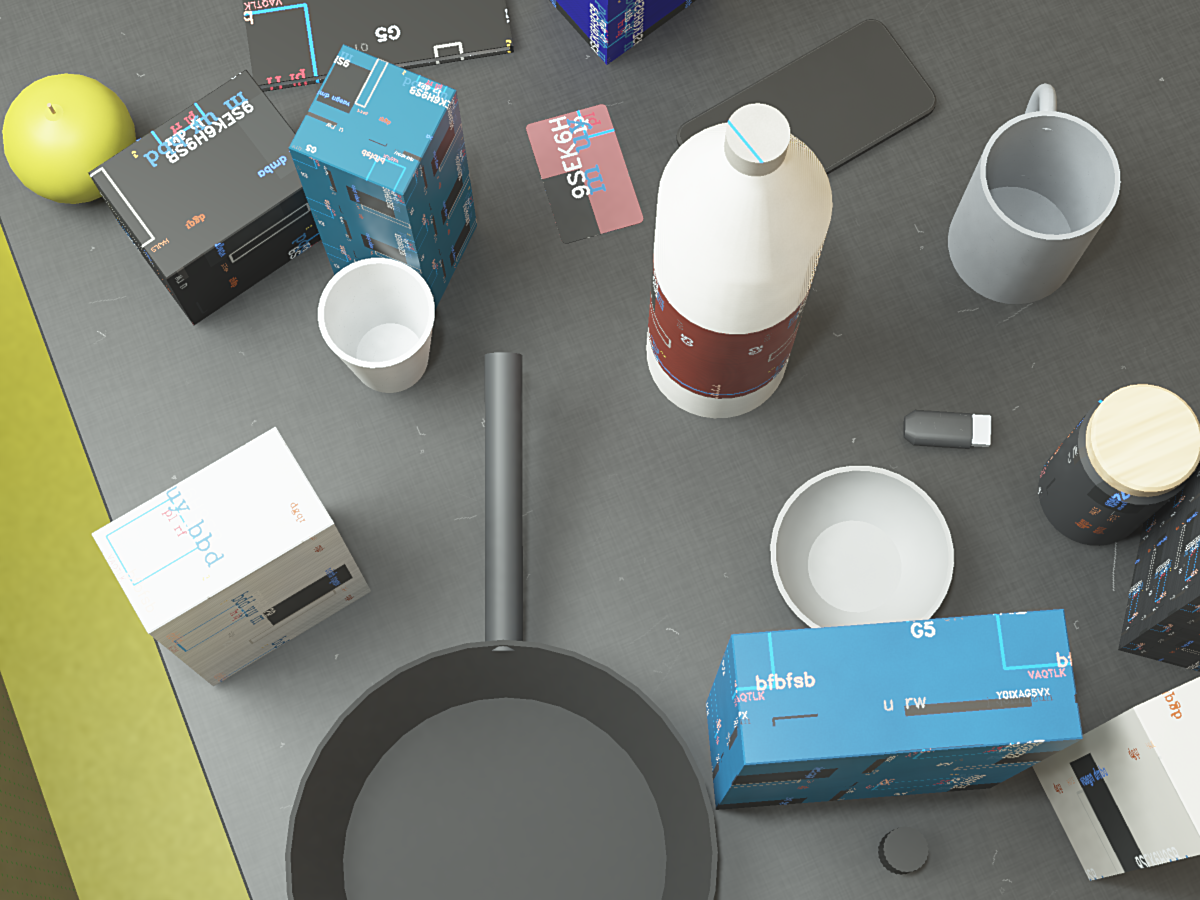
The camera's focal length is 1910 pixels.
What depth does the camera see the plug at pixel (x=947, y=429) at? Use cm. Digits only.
116
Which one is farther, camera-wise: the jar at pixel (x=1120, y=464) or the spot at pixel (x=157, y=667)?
spot at pixel (x=157, y=667)
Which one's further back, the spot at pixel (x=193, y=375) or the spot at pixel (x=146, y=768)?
spot at pixel (x=146, y=768)
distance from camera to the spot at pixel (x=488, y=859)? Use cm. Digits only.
110
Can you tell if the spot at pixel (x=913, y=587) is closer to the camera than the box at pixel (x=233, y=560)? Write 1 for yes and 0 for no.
0
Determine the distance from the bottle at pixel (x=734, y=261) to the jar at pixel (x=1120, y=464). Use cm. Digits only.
26
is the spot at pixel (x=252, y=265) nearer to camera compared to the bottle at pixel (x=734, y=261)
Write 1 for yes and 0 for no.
0
